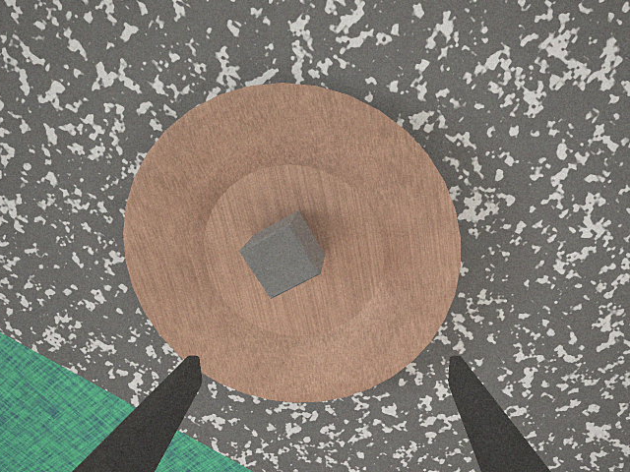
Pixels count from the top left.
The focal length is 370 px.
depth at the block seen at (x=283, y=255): 19.1cm.
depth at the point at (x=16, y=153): 22.8cm.
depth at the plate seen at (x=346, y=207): 21.2cm.
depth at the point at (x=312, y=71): 19.6cm.
